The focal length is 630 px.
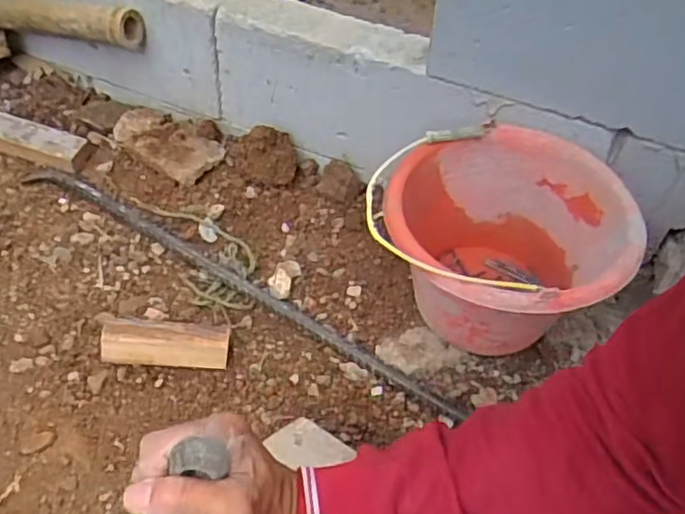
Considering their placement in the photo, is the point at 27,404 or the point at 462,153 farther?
the point at 462,153

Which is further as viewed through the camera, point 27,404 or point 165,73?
point 165,73

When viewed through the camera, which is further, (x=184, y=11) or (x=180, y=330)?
(x=184, y=11)

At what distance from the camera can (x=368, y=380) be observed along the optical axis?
31.62 inches

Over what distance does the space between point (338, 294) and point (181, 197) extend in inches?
12.37

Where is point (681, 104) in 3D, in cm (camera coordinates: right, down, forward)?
(41.4, -18.6, 76.7)

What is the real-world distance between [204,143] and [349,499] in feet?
2.60

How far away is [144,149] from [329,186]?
32.5 centimetres

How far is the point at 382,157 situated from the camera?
3.299 feet

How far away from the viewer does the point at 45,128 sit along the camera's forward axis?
1.07m

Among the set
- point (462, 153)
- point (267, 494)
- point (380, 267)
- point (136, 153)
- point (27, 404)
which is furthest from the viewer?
point (136, 153)

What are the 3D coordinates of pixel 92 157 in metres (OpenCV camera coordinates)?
(-0.428, -0.170, 1.077)

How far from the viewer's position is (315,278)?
92.8 centimetres

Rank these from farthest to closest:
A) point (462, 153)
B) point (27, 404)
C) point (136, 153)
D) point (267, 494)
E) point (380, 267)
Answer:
1. point (136, 153)
2. point (380, 267)
3. point (462, 153)
4. point (27, 404)
5. point (267, 494)

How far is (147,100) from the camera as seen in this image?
1158 mm

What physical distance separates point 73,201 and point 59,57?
0.37m

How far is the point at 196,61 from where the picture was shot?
1.03 meters

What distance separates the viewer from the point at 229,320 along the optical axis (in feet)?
2.81

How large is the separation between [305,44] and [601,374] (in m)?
0.68

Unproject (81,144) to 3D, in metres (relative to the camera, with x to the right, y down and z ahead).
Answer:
(-0.442, -0.190, 1.063)

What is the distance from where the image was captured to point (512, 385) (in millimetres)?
837

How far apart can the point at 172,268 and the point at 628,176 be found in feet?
2.14

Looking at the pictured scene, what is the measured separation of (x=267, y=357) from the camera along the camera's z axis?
0.81 meters
